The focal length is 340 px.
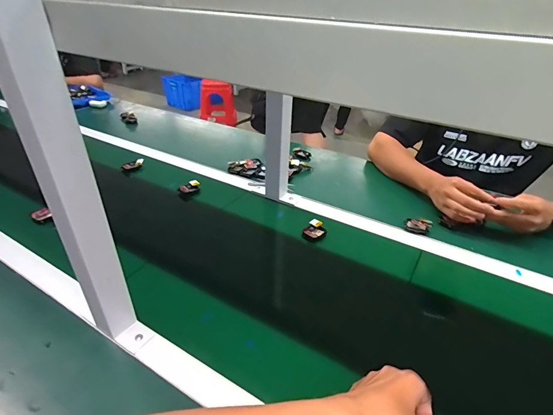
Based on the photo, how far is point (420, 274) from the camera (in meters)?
1.027

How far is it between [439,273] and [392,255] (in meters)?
0.447

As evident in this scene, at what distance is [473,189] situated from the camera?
0.679 meters

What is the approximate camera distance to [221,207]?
31.81 inches

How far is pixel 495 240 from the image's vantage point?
0.676m

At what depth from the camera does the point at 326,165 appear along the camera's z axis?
3.105 feet

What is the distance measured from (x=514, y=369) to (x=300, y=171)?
2.789 ft

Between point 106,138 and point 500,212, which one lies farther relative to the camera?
point 106,138

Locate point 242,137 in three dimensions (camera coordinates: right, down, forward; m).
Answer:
(-0.127, -0.257, 1.248)

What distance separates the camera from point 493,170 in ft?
2.966

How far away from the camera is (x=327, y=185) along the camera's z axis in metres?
0.895

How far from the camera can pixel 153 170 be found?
0.886 m

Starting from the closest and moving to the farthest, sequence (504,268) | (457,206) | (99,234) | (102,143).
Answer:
1. (99,234)
2. (504,268)
3. (457,206)
4. (102,143)

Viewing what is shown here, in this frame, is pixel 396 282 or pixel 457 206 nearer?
pixel 457 206

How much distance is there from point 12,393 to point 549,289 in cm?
80.0

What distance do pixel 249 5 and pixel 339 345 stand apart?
3.245 feet

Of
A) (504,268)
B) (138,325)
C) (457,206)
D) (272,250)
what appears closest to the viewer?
(138,325)

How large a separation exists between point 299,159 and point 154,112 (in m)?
0.639

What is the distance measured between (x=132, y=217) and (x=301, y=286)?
0.511 meters

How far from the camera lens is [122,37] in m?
0.307

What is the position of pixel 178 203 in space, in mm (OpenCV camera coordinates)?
(-239, -11, 829)

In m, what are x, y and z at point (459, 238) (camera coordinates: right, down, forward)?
(0.365, 0.062, 0.677)
